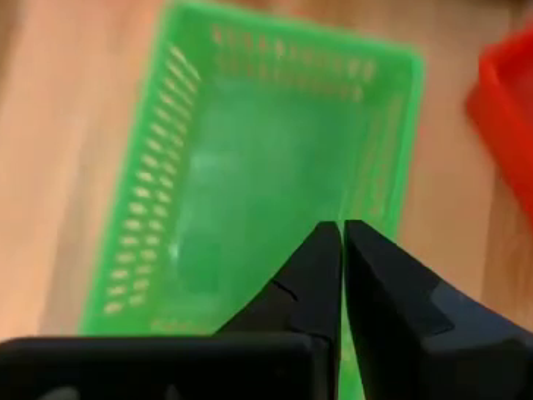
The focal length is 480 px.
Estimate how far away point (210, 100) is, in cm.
25.0
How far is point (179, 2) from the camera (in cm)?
20.0
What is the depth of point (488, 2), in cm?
26.9
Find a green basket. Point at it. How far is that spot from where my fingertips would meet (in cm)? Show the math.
Where the fingertips would meet: pixel (340, 242), depth ~ 11.0 cm
Green basket: pixel (261, 170), depth ~ 24.8 cm
Ahead = object depth - fingertip depth = 24.8 - 11.0 = 13.8 cm
Right of the fingertips ~ -2.8 cm
Down from the fingertips ~ -1.3 cm
Straight-line distance = sqrt(ahead**2 + right**2 + down**2) = sqrt(13.8**2 + (-2.8)**2 + (-1.3)**2) = 14.1 cm
